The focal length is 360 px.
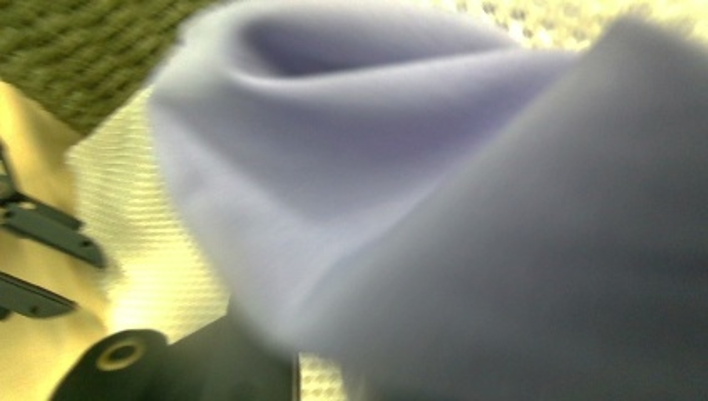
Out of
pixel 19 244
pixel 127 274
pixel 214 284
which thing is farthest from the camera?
pixel 19 244

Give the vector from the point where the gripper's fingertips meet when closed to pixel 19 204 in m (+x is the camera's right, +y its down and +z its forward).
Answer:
(-0.145, -0.005, 0.034)

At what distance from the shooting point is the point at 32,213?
5.70 inches

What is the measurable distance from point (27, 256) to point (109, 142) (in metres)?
0.083

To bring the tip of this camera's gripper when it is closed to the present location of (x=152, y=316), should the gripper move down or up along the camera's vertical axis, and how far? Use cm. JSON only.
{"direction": "down", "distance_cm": 4.2}

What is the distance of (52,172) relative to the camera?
0.750 feet

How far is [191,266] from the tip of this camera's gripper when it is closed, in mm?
91

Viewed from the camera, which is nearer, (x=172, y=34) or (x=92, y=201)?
(x=92, y=201)

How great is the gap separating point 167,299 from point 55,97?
0.146 meters

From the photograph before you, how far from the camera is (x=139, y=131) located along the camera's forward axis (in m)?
0.179

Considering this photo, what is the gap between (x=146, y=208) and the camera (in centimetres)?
16.8

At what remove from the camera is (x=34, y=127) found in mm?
262

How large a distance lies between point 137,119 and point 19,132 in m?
0.160

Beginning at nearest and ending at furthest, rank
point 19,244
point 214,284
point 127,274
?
point 214,284, point 127,274, point 19,244

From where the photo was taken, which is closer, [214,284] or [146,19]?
[214,284]

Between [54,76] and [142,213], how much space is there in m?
0.106

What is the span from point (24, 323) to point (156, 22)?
17.7 centimetres

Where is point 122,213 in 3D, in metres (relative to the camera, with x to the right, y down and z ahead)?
(-0.110, 0.006, 0.172)

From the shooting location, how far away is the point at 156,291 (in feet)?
0.506

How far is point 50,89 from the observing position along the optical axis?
0.202m

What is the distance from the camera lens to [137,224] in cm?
16.8

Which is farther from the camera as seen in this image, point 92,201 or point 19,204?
point 92,201

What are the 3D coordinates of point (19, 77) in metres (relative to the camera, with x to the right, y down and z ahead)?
(-0.177, -0.065, 0.192)

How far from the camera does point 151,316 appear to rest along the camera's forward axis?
5.87 inches

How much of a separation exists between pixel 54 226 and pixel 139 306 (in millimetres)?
47

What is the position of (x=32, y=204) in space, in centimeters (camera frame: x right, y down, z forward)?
(-13.5, 0.2, 15.2)
